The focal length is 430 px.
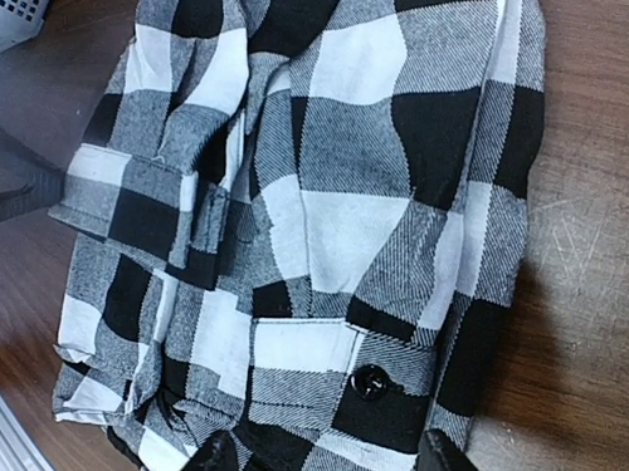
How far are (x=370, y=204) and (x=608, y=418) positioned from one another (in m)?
0.12

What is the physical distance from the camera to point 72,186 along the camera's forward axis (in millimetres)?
191

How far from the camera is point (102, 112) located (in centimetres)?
20.1

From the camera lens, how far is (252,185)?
0.554 feet

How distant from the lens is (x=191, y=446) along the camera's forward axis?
0.588 feet

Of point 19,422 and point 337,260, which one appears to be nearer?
point 337,260

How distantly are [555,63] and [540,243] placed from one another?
69 mm

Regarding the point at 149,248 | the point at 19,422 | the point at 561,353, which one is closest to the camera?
the point at 561,353

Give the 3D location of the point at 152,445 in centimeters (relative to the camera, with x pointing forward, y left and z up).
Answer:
(19.5, 8.5, -11.0)

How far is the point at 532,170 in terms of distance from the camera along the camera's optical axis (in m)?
0.14

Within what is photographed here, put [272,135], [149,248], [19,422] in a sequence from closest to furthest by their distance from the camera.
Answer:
[272,135]
[149,248]
[19,422]

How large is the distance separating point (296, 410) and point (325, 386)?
18 mm

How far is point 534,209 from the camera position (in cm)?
13.5

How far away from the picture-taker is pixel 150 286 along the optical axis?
19.6 cm

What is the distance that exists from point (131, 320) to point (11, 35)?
38.3 cm

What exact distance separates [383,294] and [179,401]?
11.5cm

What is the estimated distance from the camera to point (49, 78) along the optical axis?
0.33 meters

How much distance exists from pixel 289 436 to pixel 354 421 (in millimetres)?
34

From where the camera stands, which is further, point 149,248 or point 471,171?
point 149,248

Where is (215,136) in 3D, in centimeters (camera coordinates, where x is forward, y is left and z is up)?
(16.9, 4.1, 4.1)

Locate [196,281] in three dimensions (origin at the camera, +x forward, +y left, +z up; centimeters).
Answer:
(18.0, 5.1, -2.0)

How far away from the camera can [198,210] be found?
6.82 inches
